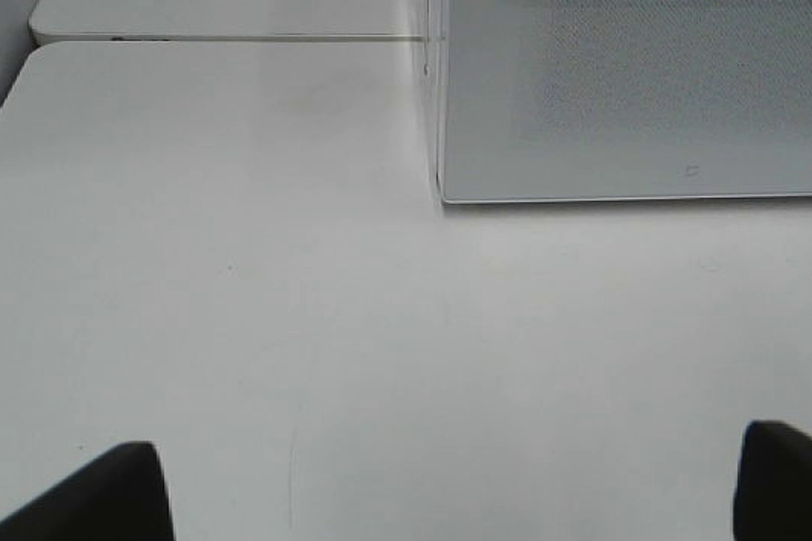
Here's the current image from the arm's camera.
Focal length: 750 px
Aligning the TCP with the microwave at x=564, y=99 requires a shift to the right.
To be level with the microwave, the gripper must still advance 39.5 cm.
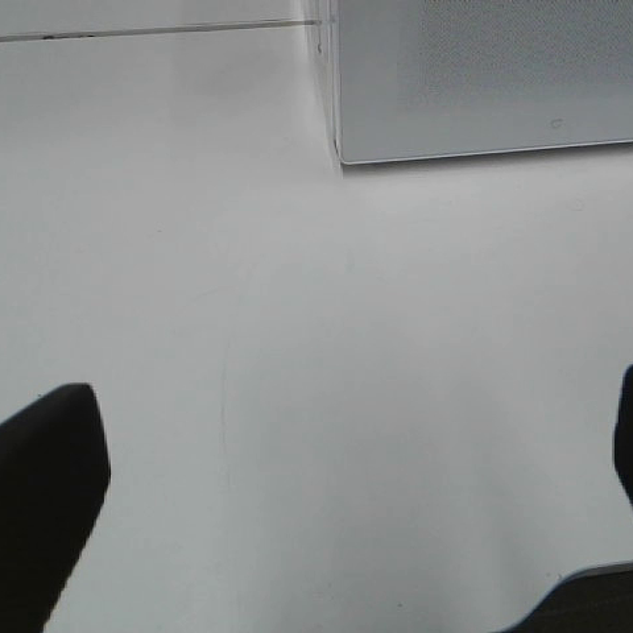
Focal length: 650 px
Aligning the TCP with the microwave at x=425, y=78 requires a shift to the right.
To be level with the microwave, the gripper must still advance 39.2 cm.
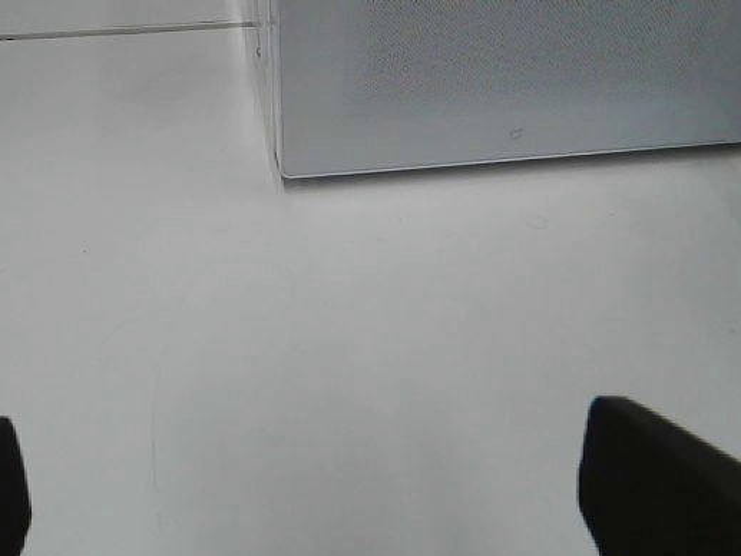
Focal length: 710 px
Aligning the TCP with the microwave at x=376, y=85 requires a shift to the right.
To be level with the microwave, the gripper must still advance 39.3 cm.
